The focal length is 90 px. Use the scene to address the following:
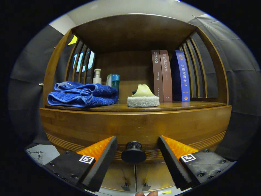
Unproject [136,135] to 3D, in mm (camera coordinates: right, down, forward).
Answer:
(9, 76, 146)

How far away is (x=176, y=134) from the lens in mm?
145

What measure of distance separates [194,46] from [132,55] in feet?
1.216

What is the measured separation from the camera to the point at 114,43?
41.2 centimetres

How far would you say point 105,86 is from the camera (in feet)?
0.776

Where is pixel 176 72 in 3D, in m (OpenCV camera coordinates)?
(0.205, -0.134, 0.347)

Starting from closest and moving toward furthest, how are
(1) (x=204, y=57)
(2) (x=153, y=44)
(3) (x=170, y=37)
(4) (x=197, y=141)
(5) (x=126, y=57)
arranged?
(4) (x=197, y=141) < (3) (x=170, y=37) < (2) (x=153, y=44) < (5) (x=126, y=57) < (1) (x=204, y=57)

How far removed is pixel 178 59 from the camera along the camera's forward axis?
31.4 centimetres

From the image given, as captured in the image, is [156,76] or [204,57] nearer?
[156,76]

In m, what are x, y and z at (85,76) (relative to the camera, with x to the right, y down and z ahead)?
(-0.241, -0.131, 0.417)

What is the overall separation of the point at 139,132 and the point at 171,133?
2.51 inches

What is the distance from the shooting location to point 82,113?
15.1 centimetres

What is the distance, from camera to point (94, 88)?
19.9cm

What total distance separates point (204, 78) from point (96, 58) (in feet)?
2.036

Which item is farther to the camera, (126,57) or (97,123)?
(126,57)

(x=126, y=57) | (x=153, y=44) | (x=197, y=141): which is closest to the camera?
(x=197, y=141)

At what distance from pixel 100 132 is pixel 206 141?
0.840 feet

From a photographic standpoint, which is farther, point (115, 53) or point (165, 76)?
point (115, 53)

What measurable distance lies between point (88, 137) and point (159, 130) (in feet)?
0.468

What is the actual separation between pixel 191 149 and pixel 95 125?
0.526 feet

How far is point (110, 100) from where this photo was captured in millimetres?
258

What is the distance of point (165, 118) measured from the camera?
0.481 feet

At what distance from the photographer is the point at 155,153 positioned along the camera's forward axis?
13.9 centimetres
